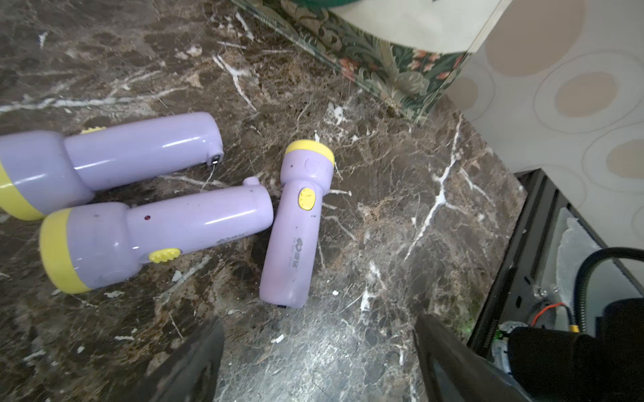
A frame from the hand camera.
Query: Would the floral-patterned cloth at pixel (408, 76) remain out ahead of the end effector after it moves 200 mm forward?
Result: Yep
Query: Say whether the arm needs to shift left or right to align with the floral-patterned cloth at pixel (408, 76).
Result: right
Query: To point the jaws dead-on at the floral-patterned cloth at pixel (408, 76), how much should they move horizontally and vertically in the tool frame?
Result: Right by 107 mm, up by 91 mm
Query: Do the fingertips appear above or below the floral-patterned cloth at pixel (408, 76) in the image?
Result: Below
